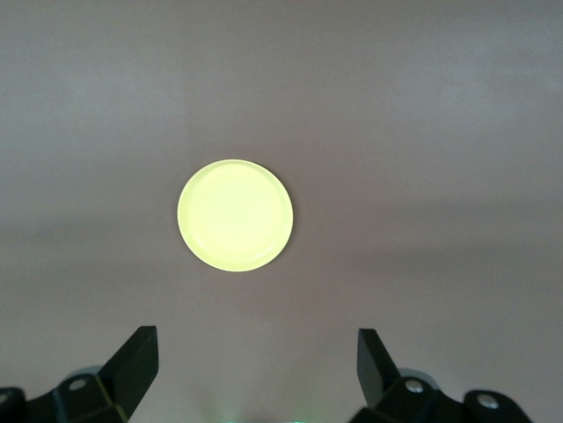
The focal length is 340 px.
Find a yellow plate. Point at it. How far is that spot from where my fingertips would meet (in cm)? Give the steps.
Where the fingertips would meet: at (261, 337), depth ~ 16.4 cm
Yellow plate: at (235, 211), depth ~ 56.1 cm
Ahead = object depth - fingertip depth = 56.1 - 16.4 = 39.7 cm
Right of the fingertips ~ -6.9 cm
Down from the fingertips ~ -6.1 cm
Straight-line distance = sqrt(ahead**2 + right**2 + down**2) = sqrt(39.7**2 + (-6.9)**2 + (-6.1)**2) = 40.8 cm
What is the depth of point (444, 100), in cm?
52.1
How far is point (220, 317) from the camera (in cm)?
60.9
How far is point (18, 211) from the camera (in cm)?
56.8
